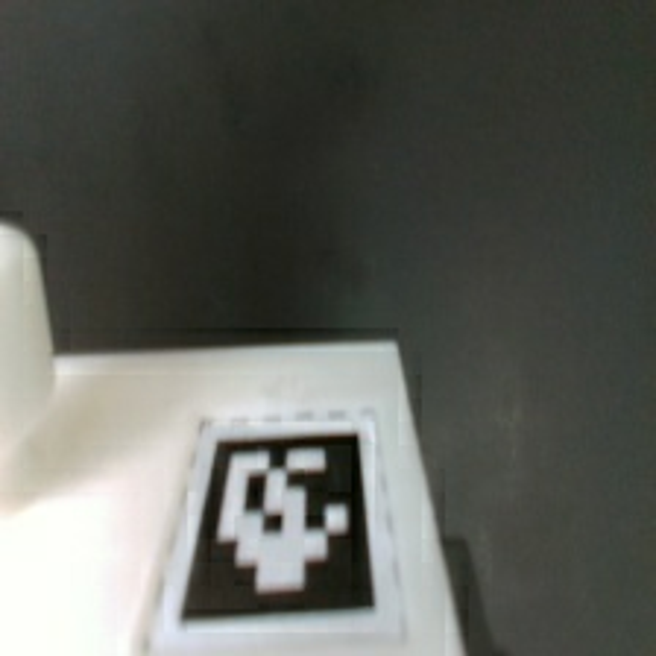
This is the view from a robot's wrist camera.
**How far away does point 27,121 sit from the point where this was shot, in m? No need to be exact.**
Somewhere near 0.12 m.

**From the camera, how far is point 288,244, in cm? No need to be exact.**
13 cm.

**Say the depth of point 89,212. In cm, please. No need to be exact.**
Approximately 13 cm.

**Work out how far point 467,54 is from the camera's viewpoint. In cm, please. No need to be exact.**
The depth is 12 cm.

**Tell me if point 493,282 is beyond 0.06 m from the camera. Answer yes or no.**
yes

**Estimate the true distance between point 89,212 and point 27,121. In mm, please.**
Somewhere around 19 mm.

